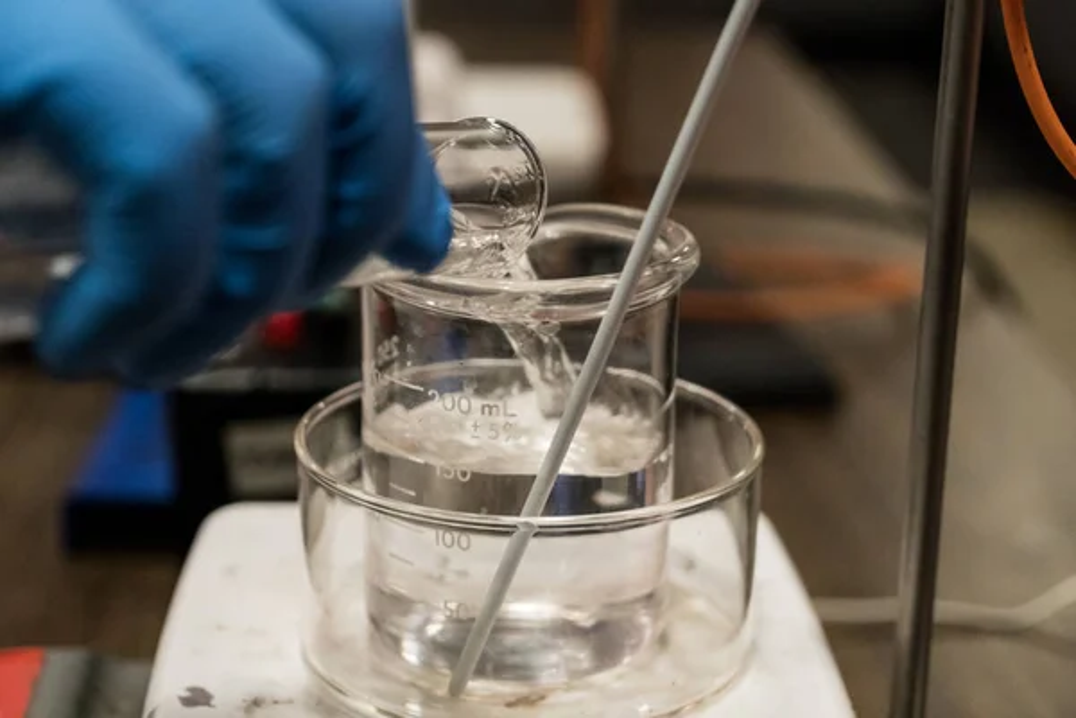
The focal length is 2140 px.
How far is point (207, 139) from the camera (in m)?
0.36
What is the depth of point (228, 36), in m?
0.37
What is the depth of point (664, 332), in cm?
48.0
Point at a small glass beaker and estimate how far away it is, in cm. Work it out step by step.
Location: (503, 428)
Endpoints: (492, 675), (556, 209)
Size in the image = √((556 - 492)² + (675 - 209)²) = 470 px
True size ≈ 10.4 cm
Distance from the camera = focal length · true size / size in the image = 2140 · 10.4 / 470 = 47.4 cm
